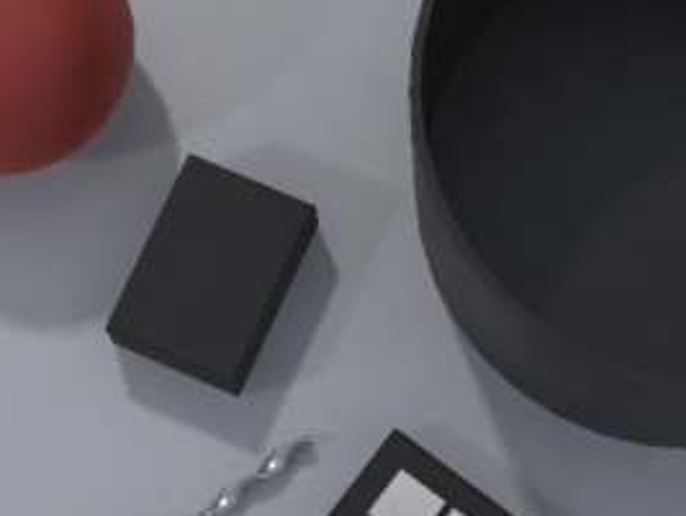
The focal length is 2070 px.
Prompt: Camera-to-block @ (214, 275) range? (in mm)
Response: 615

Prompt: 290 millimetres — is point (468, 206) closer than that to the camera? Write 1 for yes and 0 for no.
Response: 0

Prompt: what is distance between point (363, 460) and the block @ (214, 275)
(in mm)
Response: 72

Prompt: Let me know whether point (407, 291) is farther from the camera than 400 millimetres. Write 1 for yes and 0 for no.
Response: 1

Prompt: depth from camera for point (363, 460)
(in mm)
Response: 623

